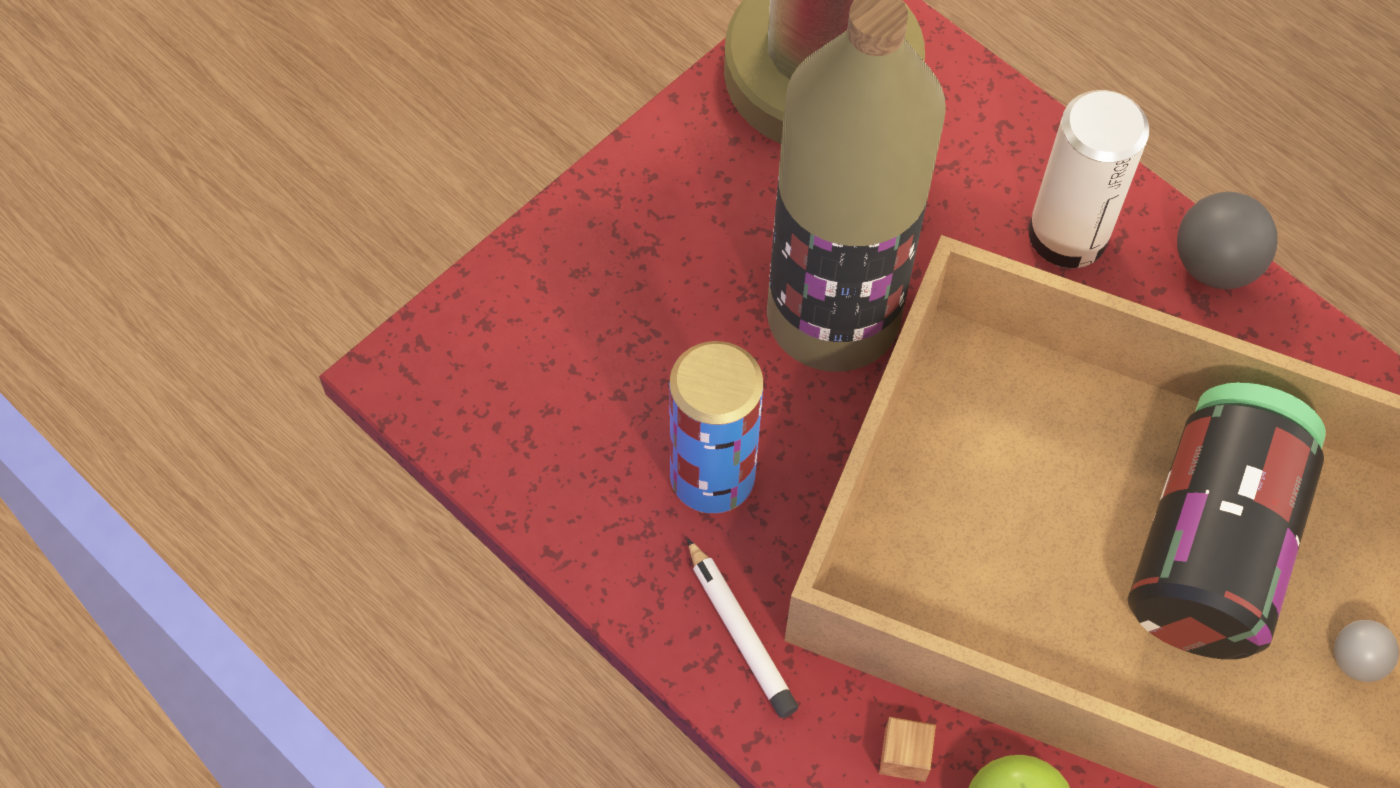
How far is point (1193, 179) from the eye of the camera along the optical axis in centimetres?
238.8

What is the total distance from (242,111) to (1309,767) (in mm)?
1686

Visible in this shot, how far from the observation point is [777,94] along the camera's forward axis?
51.31 inches

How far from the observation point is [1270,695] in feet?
3.770

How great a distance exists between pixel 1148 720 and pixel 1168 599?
76 mm

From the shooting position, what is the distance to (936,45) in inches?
53.81

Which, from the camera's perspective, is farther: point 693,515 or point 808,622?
point 693,515

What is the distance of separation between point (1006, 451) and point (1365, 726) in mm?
267

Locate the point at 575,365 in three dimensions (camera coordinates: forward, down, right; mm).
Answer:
(1247, -18, -80)

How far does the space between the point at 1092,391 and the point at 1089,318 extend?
0.190ft

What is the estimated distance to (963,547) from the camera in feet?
3.903

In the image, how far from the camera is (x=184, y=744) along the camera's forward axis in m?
2.049

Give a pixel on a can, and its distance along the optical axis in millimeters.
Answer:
(714,426), 1087 millimeters

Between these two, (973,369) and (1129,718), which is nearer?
(1129,718)

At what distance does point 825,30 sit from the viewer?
1.247 metres

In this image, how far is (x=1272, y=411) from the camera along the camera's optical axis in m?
1.144

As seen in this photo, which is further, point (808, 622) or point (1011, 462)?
point (1011, 462)

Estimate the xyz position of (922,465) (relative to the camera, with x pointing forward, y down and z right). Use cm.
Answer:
(121.5, 4.5, 14.0)
